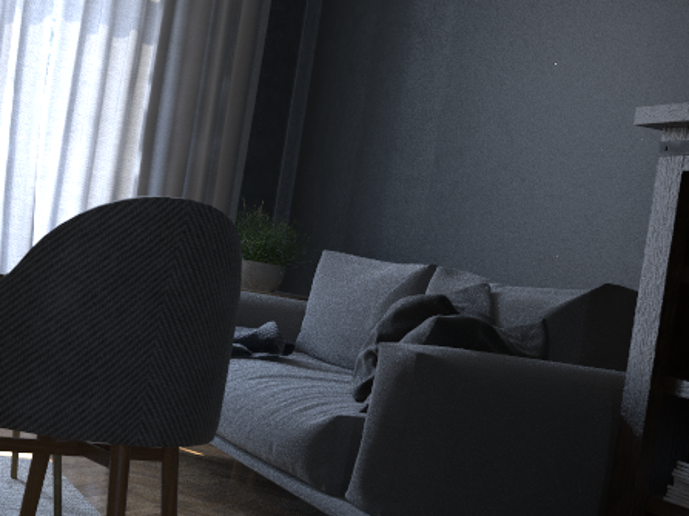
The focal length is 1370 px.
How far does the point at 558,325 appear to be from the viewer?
134 inches

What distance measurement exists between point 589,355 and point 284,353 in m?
1.26

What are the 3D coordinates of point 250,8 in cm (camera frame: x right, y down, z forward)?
(-42, -111, 604)

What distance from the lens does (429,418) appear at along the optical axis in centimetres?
288

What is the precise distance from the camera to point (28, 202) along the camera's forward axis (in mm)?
5711

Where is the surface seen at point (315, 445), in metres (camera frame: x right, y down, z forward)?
(-0.07, 0.43, 3.14)

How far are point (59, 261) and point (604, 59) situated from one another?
84.5 inches

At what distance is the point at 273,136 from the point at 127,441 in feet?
13.1

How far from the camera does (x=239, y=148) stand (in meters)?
6.09

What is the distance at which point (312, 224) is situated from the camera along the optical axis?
19.4 ft

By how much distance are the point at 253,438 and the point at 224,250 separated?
1.02m

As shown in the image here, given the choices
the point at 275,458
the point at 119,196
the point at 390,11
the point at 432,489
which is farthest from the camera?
the point at 119,196

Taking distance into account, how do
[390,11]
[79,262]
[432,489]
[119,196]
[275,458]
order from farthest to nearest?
1. [119,196]
2. [390,11]
3. [275,458]
4. [432,489]
5. [79,262]

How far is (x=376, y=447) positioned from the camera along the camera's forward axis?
2.93 metres

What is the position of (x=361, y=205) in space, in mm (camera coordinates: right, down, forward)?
(64, -208, 5465)

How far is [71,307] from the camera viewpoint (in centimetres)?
238

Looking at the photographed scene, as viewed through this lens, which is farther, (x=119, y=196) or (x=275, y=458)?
(x=119, y=196)

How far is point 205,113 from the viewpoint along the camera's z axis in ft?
19.7

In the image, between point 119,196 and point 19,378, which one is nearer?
point 19,378

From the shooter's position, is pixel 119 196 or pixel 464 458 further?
pixel 119 196

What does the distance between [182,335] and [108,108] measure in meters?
3.50

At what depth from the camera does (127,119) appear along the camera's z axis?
5.87 m

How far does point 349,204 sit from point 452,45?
0.92 meters
